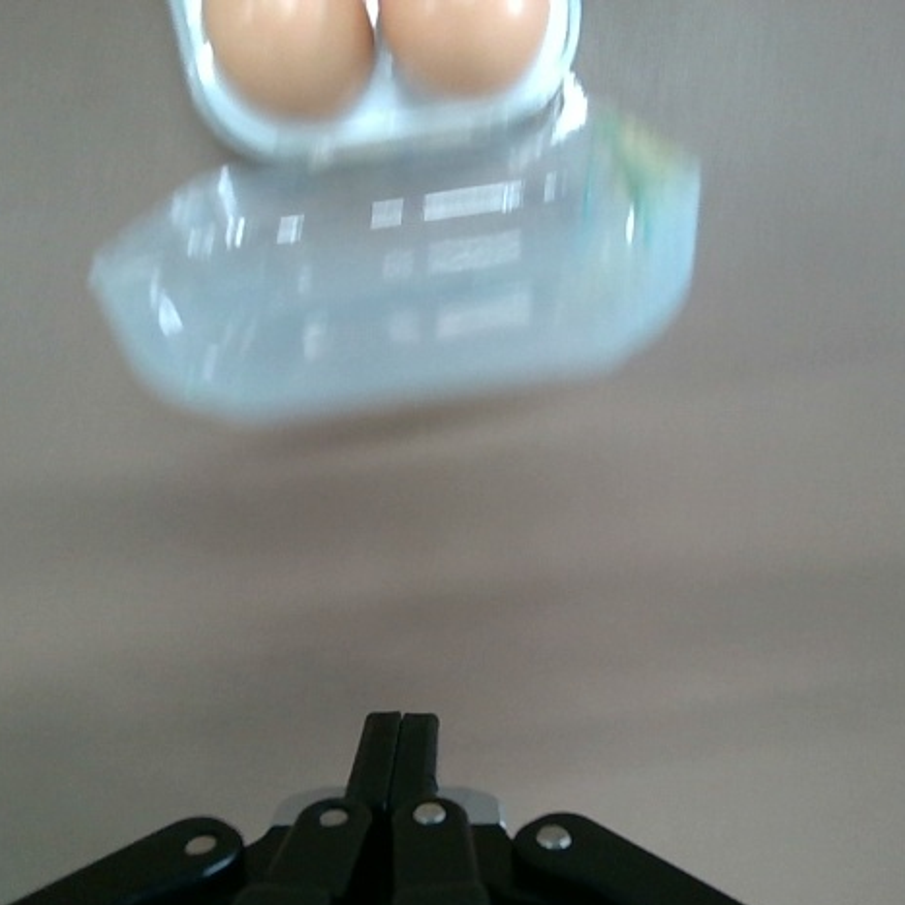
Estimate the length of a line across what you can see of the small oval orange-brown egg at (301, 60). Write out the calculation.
Actual span ≈ 3.7 cm
Edges: (216, 60), (373, 60)
Span in pixels = 373 - 216 = 157 px
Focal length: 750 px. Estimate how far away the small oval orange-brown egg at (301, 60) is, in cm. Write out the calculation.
Distance from the camera = focal length × actual span / span in pixels = 750 × 3.7 / 157 = 17.7 cm
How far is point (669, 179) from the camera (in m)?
0.220
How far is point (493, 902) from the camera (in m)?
0.106
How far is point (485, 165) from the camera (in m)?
0.217
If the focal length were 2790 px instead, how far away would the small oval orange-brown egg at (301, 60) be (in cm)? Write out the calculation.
Distance from the camera = focal length × actual span / span in pixels = 2790 × 3.7 / 157 = 65.8 cm
